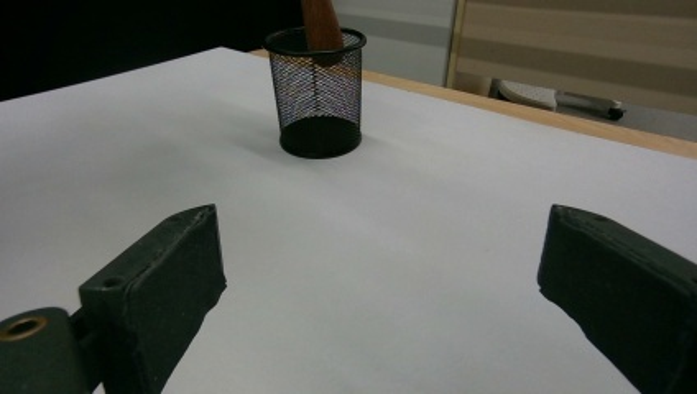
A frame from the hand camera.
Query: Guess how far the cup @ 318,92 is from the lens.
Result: From where the picture was taken, the cup @ 318,92 is about 29.8 cm away.
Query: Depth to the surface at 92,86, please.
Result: The camera is separated from the surface at 92,86 by 51.4 cm.
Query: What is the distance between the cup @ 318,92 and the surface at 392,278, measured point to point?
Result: From the cup @ 318,92 to the surface at 392,278 it is 16.6 cm.
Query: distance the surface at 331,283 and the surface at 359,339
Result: The 3D distance between the surface at 331,283 and the surface at 359,339 comes to 4.0 cm.
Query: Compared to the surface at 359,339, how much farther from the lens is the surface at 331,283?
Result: The front-to-back separation from the surface at 359,339 back to the surface at 331,283 is 3.0 cm.
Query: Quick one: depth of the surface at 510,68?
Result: In this image, the depth of the surface at 510,68 is roughly 135.3 cm.
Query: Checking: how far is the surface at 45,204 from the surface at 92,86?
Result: distance from the surface at 45,204 to the surface at 92,86 is roughly 31.2 cm
